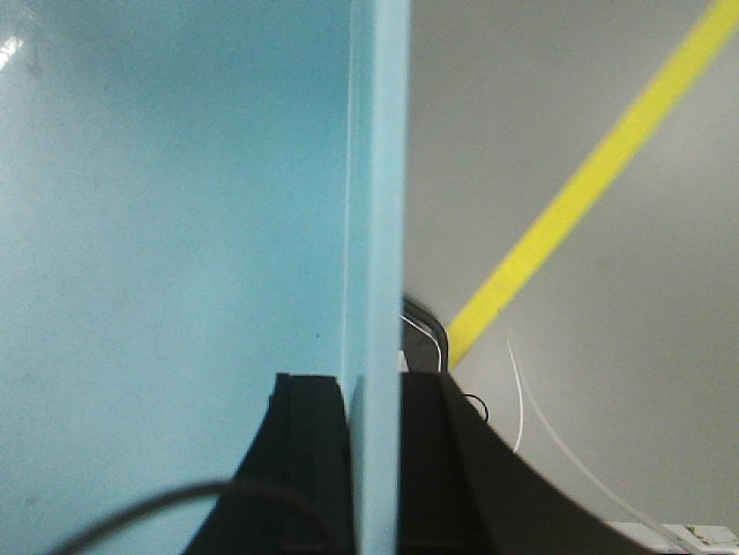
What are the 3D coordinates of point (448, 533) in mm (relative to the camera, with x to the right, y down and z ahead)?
(11, 37, 77)

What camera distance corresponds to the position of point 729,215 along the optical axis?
1179 millimetres

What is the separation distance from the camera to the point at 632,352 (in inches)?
38.65

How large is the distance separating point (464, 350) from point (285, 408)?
122.3 cm

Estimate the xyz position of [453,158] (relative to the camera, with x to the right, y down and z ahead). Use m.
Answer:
(0.151, -0.180, 1.017)

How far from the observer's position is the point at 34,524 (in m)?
0.187

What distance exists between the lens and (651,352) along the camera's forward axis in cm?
100.8

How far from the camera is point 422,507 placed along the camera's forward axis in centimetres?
8.0

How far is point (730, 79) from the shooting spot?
3.885 ft

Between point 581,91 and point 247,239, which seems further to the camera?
point 581,91

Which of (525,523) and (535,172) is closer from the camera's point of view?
(525,523)

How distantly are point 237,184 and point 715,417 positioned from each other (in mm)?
1283

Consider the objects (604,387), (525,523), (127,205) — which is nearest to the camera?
(525,523)

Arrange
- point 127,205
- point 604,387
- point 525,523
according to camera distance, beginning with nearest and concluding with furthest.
point 525,523 → point 127,205 → point 604,387

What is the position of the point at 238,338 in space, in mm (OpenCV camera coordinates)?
(-42, 25, 181)

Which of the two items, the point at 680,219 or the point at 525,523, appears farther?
the point at 680,219

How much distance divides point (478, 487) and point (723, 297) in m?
1.279

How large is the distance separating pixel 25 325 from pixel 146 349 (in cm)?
3.9

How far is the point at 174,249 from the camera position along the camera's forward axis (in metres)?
0.174

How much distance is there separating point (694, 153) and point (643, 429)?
0.571 m

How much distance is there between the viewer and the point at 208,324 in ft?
0.580

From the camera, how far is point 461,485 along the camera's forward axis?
0.266ft

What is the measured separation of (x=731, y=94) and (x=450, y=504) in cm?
135.8
